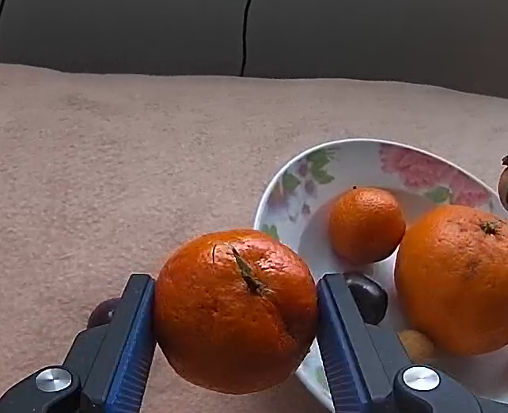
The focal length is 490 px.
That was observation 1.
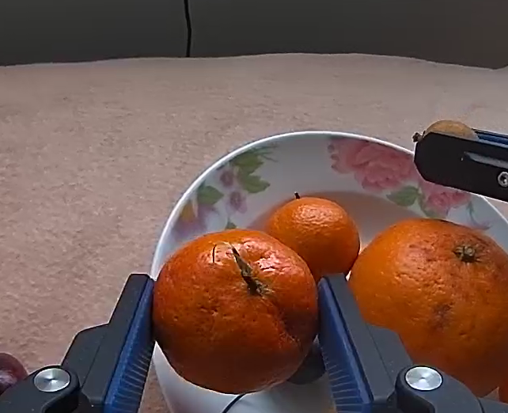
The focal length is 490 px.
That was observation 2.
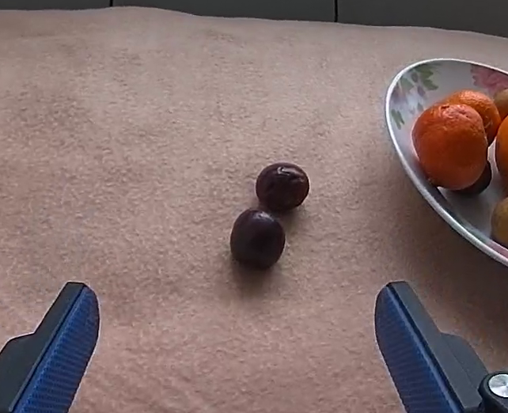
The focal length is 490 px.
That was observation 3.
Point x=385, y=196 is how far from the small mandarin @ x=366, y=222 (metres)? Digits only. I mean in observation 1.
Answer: 0.016
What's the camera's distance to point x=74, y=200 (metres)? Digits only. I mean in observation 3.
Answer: 0.208
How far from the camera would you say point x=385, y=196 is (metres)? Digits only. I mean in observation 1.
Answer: 0.227
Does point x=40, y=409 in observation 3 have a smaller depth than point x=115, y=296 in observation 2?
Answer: Yes
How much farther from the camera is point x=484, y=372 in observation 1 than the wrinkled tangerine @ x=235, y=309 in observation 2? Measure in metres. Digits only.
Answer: 0.105
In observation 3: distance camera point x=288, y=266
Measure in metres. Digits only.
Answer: 0.207
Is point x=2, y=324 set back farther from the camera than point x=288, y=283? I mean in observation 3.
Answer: No
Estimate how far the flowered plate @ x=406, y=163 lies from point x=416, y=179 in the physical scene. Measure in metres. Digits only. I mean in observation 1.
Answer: 0.011
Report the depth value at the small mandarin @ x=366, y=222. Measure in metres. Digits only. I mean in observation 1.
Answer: 0.223
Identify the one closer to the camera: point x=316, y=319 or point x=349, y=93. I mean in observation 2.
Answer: point x=316, y=319
